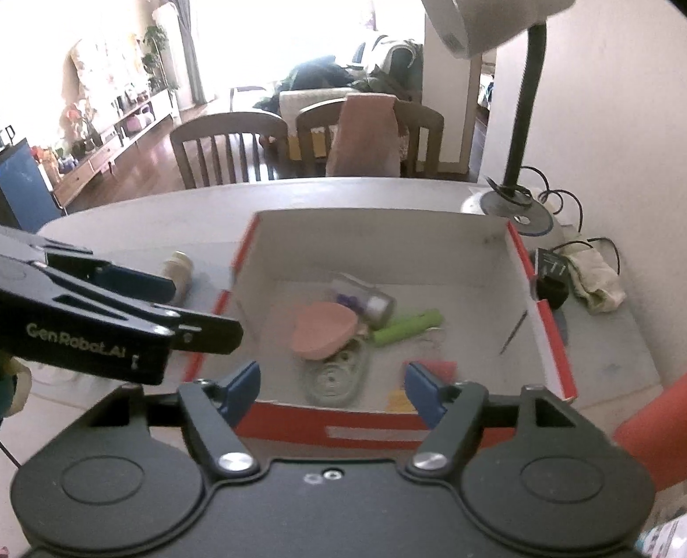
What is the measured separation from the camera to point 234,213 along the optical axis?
510mm

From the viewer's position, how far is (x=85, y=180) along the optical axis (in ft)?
6.92

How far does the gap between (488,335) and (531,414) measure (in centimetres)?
27.2

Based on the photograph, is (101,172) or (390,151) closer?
(390,151)

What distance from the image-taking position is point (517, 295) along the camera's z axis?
27.2cm

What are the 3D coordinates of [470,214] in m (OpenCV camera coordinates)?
(0.126, -0.064, 0.305)

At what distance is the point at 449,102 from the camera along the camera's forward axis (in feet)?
5.56

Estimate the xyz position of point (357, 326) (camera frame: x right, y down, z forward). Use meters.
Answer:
(0.014, 0.047, 0.324)

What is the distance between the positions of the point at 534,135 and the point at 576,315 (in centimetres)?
53.6

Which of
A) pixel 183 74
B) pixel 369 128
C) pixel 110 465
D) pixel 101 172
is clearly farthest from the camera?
pixel 183 74

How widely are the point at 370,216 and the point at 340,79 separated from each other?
76.44 inches

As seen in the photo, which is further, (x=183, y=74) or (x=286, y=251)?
(x=183, y=74)

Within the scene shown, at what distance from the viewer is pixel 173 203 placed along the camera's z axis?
21.89 inches

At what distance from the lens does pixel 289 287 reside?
37.5 centimetres

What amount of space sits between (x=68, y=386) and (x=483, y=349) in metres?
0.49

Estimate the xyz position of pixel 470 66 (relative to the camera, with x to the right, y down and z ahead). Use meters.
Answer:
(0.746, -1.237, 1.522)

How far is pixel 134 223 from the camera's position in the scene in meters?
0.52

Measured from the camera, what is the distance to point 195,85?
12.029ft

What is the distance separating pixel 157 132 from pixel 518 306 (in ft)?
14.18

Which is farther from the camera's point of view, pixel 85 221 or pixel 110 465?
pixel 85 221

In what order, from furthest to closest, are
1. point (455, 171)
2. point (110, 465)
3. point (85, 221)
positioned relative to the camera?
1. point (455, 171)
2. point (85, 221)
3. point (110, 465)

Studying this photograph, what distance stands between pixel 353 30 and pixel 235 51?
5.244 ft

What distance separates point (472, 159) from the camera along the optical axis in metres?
2.23
